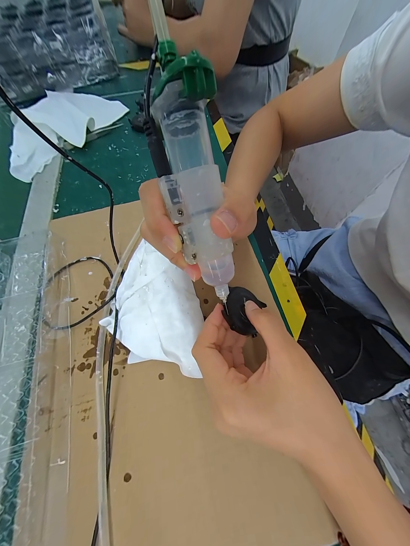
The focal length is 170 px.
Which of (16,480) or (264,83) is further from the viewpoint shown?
(264,83)

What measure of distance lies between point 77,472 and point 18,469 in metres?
0.050

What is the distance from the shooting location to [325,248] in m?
0.357

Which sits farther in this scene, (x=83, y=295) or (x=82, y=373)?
(x=83, y=295)

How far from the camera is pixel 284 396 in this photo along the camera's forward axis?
10.5 cm

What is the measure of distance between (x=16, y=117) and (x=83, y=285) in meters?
0.369

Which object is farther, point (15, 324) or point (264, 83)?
point (264, 83)

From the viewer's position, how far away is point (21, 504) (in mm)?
137

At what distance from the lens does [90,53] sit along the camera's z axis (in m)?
0.375

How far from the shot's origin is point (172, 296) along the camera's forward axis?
0.179m

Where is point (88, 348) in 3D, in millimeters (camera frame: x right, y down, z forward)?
(-123, 80, 183)

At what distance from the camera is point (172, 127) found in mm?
92

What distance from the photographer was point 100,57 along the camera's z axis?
384 mm

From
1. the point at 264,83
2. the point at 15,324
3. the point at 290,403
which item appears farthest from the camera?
the point at 264,83

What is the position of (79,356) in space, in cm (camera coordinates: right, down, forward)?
(-13.0, 8.7, 18.0)

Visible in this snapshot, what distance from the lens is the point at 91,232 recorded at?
0.790ft

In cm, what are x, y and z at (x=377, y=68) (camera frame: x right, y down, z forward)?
(15.6, -18.5, 15.6)

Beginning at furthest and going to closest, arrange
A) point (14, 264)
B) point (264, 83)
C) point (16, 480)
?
1. point (264, 83)
2. point (14, 264)
3. point (16, 480)

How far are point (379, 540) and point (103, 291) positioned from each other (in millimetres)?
269

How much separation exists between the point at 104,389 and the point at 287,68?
87.7 cm

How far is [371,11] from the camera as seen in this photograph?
571mm

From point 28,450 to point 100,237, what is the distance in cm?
22.0

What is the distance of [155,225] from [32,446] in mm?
221
